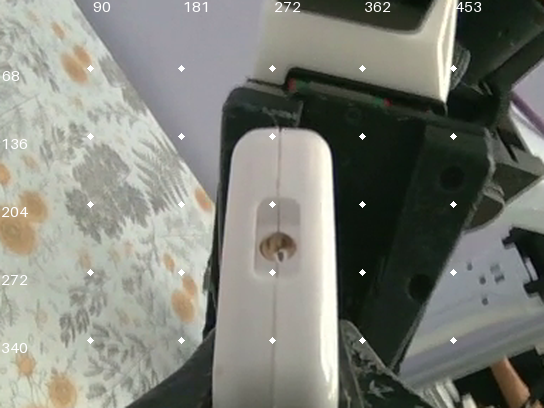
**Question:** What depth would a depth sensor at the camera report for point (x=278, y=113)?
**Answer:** 168 mm.

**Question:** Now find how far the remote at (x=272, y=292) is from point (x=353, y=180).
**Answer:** 97 mm.

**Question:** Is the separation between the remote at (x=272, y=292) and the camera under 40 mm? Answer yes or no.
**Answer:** No.

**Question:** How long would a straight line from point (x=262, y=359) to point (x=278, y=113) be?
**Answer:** 94 mm.

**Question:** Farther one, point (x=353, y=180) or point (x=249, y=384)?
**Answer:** Point (x=353, y=180).

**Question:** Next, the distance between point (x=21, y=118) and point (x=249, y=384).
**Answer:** 575 mm.

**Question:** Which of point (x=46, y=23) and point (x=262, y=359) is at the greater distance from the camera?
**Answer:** Point (x=46, y=23).

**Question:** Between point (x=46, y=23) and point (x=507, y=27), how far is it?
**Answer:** 618 mm.

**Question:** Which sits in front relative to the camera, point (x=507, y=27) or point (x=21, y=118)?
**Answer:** Point (x=507, y=27).

